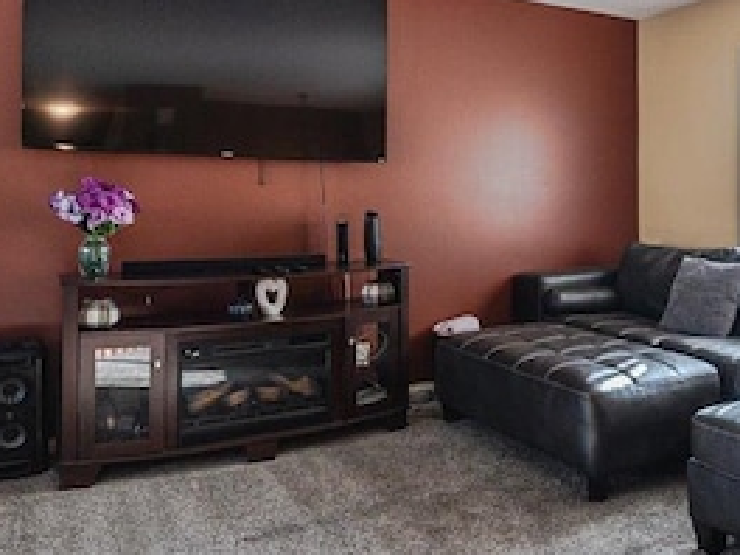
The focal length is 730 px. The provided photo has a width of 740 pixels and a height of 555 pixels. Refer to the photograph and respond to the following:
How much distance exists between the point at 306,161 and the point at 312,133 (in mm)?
172

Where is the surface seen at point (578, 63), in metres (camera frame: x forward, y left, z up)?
(4.69, -1.44, 1.47)

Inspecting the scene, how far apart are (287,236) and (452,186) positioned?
3.41 ft

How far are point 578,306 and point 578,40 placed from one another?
183cm

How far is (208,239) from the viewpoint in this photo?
3.91 meters

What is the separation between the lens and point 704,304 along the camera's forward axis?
145 inches

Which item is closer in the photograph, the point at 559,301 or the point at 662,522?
the point at 662,522

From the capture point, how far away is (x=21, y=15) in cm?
348

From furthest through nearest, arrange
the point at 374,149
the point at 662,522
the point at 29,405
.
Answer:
the point at 374,149 → the point at 29,405 → the point at 662,522

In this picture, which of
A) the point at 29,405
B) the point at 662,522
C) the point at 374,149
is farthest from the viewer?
the point at 374,149

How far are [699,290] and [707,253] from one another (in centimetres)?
38

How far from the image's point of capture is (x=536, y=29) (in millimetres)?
4545

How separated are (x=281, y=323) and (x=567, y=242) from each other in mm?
2198

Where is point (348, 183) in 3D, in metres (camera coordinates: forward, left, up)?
(4.16, 0.08, 0.54)

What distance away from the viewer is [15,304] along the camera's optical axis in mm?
3622

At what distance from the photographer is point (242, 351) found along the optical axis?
3519 mm

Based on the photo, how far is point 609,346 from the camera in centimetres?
337

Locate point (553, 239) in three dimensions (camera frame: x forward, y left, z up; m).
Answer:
(4.75, -1.25, 0.26)

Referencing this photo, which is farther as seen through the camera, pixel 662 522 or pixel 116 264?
pixel 116 264

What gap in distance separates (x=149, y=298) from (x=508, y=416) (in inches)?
71.2

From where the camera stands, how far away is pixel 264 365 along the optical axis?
3.58 m

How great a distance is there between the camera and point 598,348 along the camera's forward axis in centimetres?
330

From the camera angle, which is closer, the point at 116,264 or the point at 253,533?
the point at 253,533
